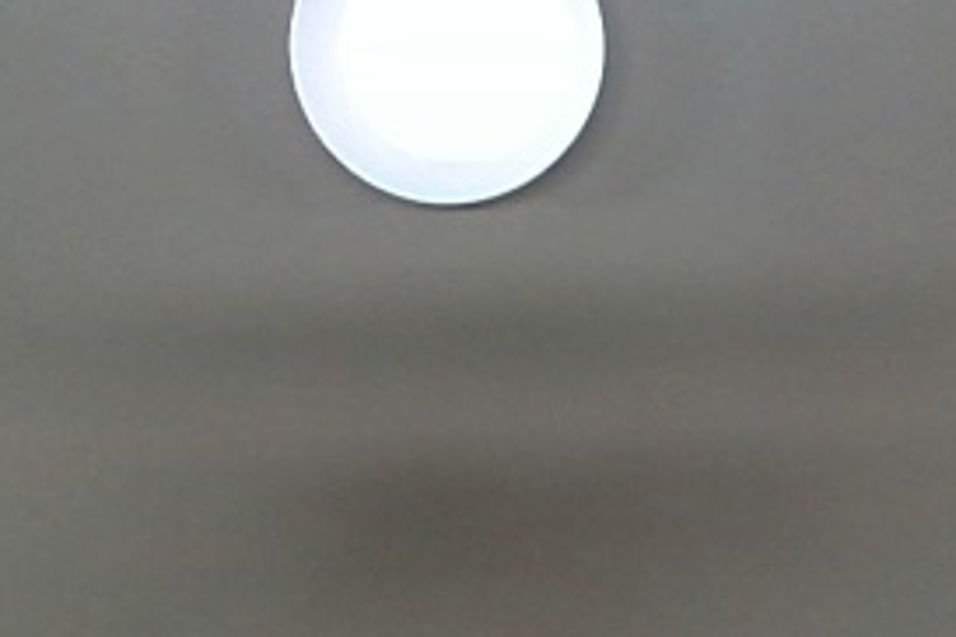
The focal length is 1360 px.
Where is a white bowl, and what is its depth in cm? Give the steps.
Position in the image: (449, 50)
Edge pixels: (292, 47), (604, 47)
Apparent size = 604 - 292 = 312 px
Real size ≈ 12.5 cm
Distance = focal length × real size / apparent size = 1360 × 12.5 / 312 = 54.5 cm
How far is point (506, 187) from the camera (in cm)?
55.0
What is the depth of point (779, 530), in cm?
58.4
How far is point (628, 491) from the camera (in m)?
0.583
